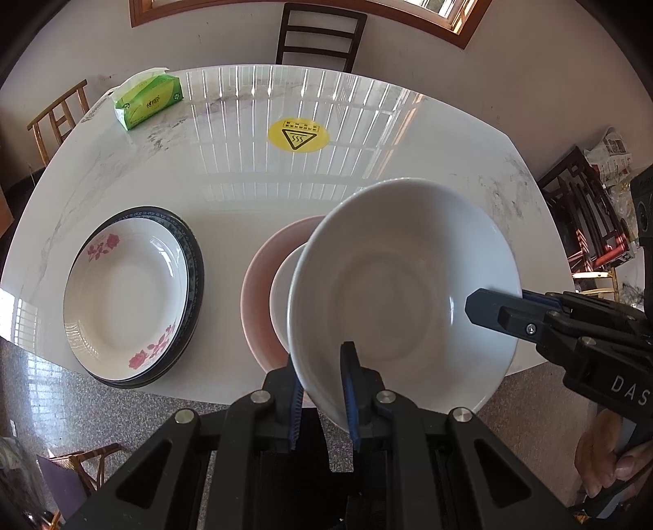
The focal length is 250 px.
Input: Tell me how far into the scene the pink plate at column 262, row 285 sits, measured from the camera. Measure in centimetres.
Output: 18 centimetres
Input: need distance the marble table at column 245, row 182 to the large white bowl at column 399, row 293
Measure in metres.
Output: 0.25 metres
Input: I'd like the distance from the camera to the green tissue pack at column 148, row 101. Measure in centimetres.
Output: 29 centimetres
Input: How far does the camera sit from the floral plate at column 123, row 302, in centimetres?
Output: 21 centimetres
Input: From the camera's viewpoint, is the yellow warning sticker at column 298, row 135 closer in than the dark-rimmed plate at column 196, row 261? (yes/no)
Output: No
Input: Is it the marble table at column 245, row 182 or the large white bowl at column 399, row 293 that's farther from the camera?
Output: The marble table
